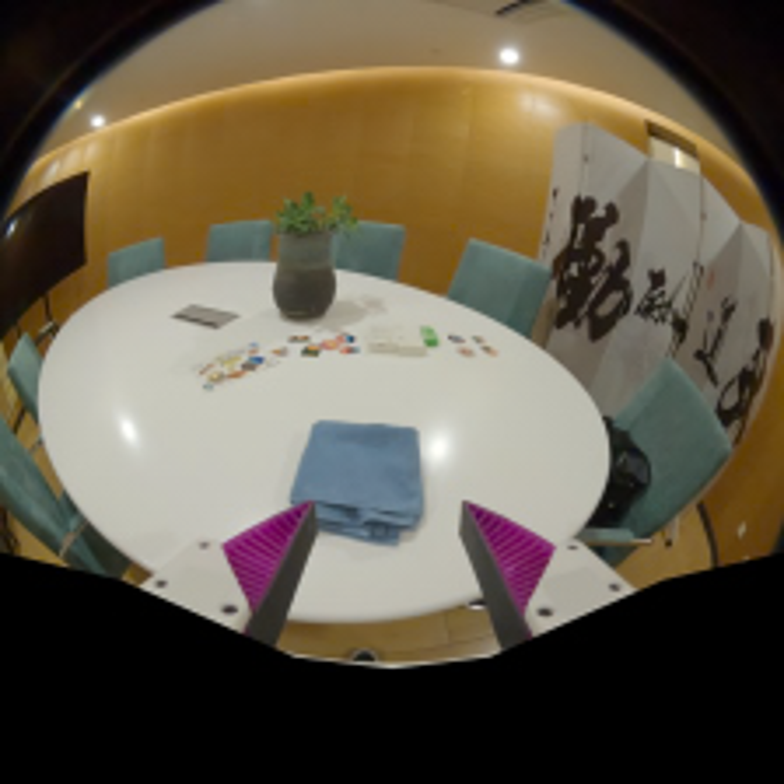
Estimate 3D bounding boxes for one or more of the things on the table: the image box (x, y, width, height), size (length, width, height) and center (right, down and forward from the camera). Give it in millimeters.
folded blue cloth: [290, 420, 134, 126], [185, 174, 55], [-47, 129, 445] mm

